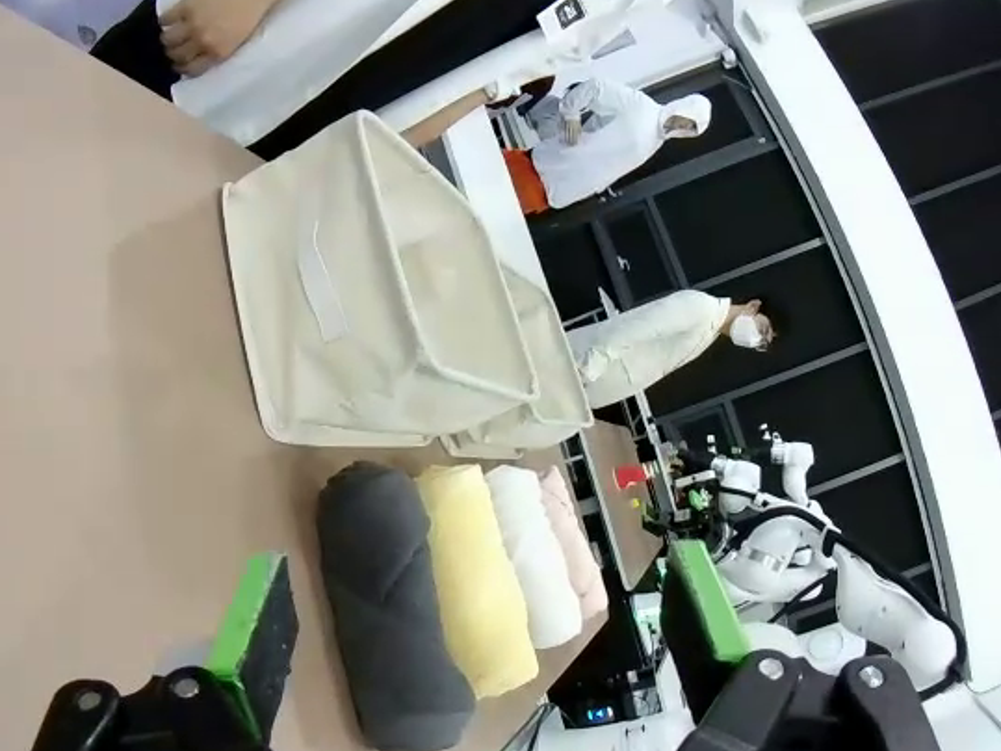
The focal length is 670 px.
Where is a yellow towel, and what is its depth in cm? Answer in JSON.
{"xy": [480, 597], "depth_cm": 57.0}
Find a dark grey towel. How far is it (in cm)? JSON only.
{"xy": [415, 699], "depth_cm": 41.1}
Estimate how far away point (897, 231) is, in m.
3.460
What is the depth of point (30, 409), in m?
0.285
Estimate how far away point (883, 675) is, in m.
0.091
